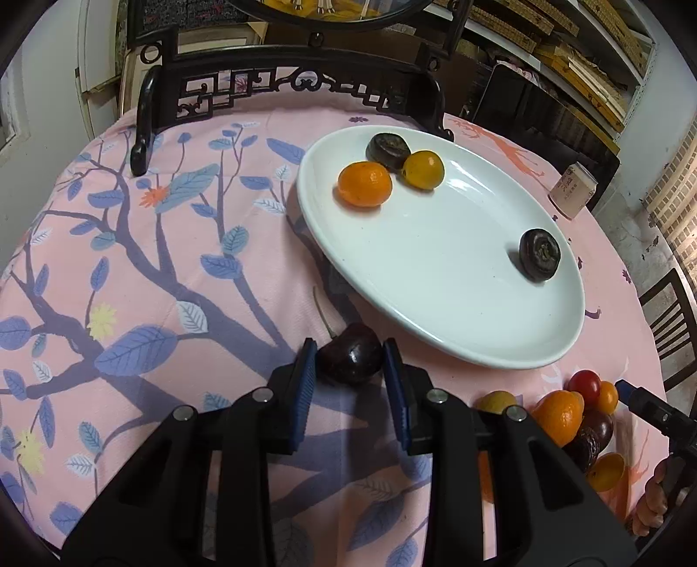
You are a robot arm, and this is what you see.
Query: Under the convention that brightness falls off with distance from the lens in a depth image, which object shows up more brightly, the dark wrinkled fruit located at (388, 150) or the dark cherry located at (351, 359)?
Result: the dark cherry
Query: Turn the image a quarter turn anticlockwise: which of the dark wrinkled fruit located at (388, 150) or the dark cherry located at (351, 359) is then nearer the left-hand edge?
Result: the dark wrinkled fruit
